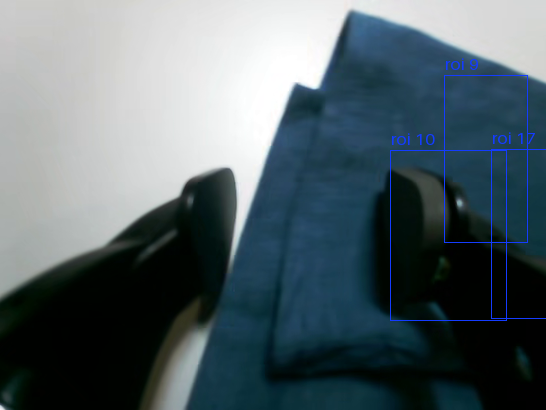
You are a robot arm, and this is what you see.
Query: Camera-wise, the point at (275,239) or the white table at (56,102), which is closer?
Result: It looks like the point at (275,239) is nearer.
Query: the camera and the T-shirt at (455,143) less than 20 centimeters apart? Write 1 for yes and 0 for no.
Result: 1
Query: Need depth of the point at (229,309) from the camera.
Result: I'd estimate 10.3 centimeters.
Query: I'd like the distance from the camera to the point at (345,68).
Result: Estimated at 14.0 centimeters.
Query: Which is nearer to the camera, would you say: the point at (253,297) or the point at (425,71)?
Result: Pretty sure it's the point at (253,297).
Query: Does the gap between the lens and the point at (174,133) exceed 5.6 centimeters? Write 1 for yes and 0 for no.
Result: 1
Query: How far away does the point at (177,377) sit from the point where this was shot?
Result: About 11.1 centimeters.
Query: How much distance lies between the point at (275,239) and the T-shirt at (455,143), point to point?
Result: Straight line: 9.7 centimeters.
